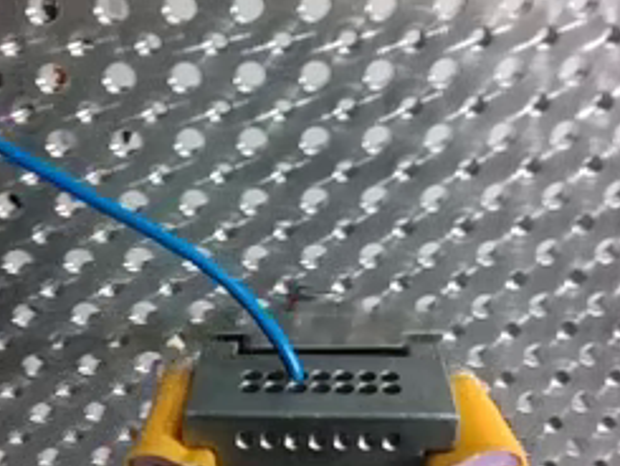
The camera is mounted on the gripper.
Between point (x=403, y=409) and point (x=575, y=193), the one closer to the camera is point (x=403, y=409).
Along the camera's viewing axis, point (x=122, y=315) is 0.266 m out.
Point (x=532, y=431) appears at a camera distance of 0.286 m.
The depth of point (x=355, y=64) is 0.236 m.
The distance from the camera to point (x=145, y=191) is 0.249 m.
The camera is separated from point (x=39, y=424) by 0.281 m.
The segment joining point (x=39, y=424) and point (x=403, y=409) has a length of 0.207 m.
